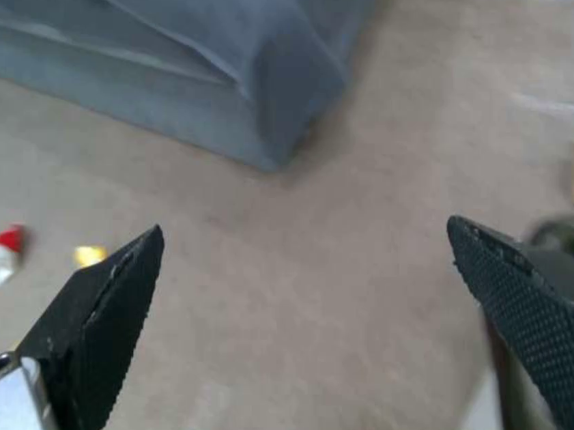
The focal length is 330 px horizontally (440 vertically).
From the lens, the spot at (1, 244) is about 0.647 m away.
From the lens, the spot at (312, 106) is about 0.632 m away.
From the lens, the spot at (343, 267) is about 0.591 m away.
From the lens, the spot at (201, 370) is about 0.512 m away.
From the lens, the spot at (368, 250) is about 0.607 m away.
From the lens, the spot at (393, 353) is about 0.508 m away.
